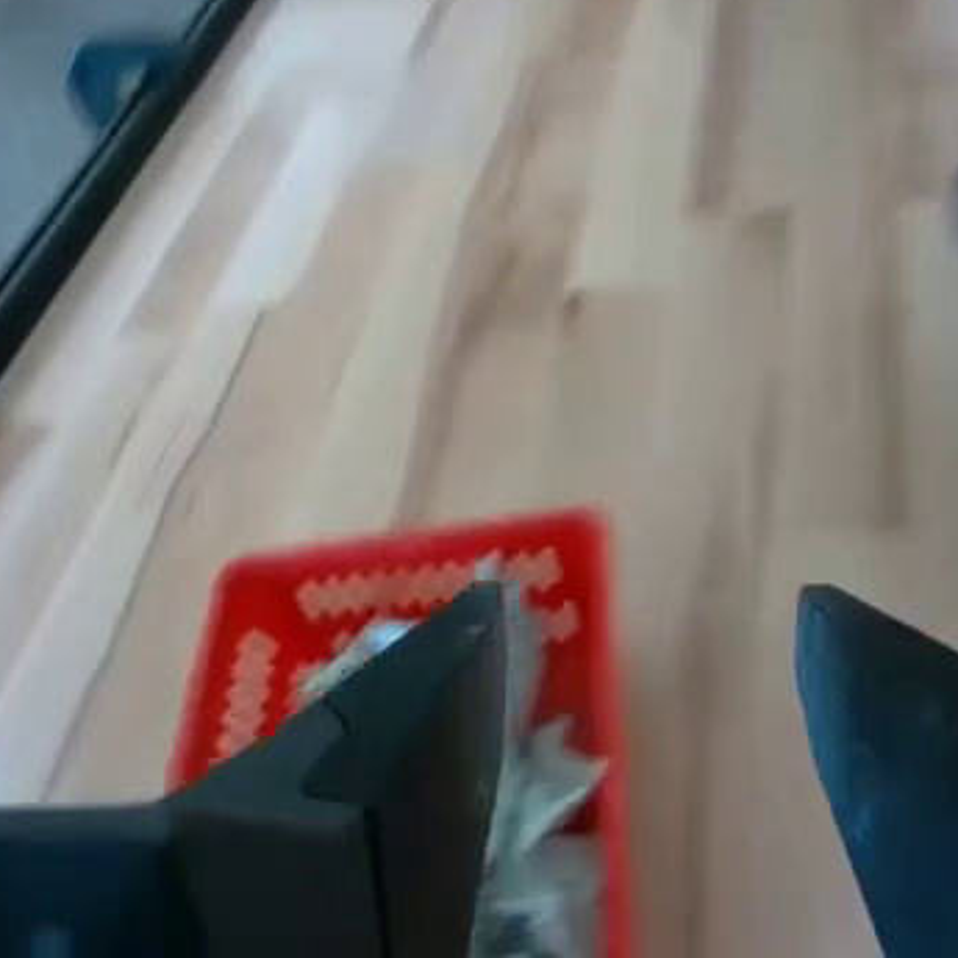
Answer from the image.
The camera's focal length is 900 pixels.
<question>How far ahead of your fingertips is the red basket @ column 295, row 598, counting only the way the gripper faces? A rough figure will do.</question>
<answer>Close to 0.13 metres.</answer>
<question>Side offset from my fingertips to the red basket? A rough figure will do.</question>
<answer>Roughly 0.09 metres left.</answer>
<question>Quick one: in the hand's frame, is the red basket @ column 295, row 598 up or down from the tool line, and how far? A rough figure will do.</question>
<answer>Go 0.07 metres down.</answer>
